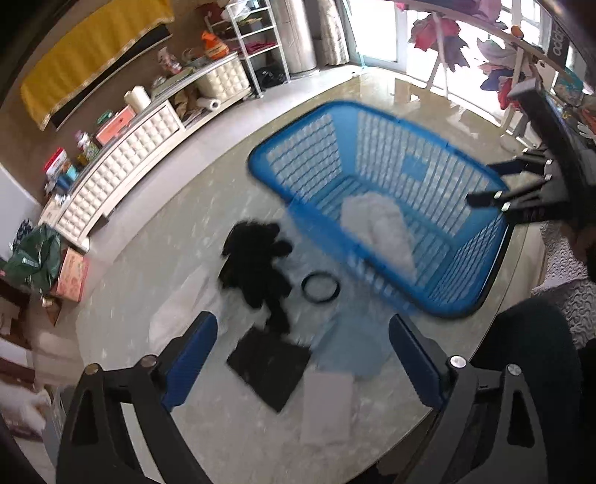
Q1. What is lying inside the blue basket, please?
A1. A white cloth

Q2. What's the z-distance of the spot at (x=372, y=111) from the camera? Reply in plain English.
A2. The spot at (x=372, y=111) appears at a camera distance of 0.225 m.

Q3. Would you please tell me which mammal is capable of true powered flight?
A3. The bat

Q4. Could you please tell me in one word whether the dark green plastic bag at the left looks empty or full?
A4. Full

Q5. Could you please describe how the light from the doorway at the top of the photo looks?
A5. Very bright, overexposed daylight

